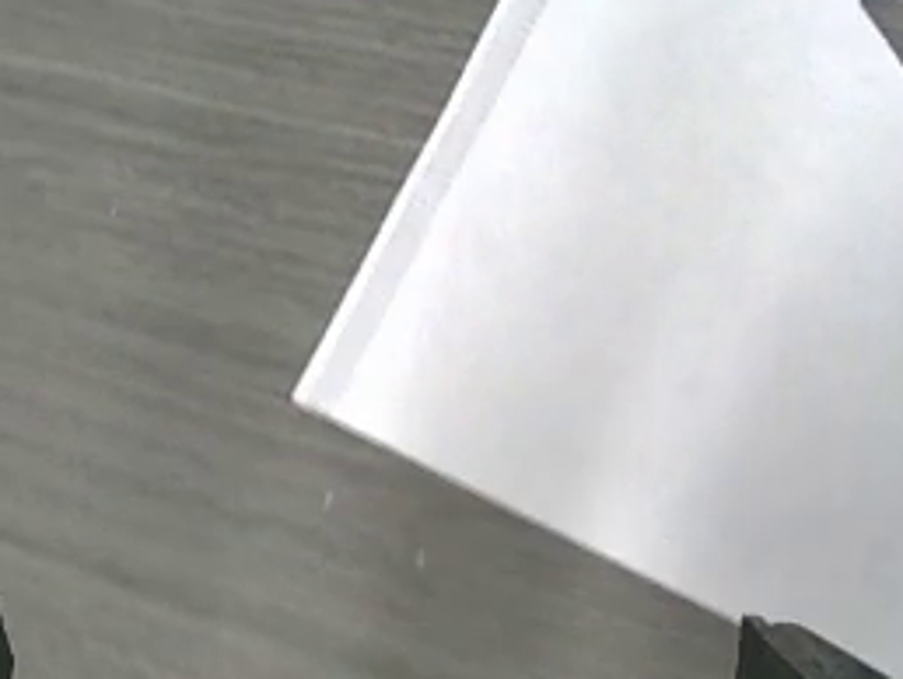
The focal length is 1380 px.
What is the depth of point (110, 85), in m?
0.276
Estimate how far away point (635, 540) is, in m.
0.230
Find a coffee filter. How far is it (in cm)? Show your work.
Location: (698, 348)
Endpoints: (606, 554), (870, 21)
Size in pixels = sqrt((870 - 606)^2 + (554 - 21)^2) = 595 px
Real size: about 9.8 cm
Distance = focal length * real size / size in pixels = 1380 * 9.8 / 595 = 22.7 cm
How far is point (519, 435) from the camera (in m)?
0.239
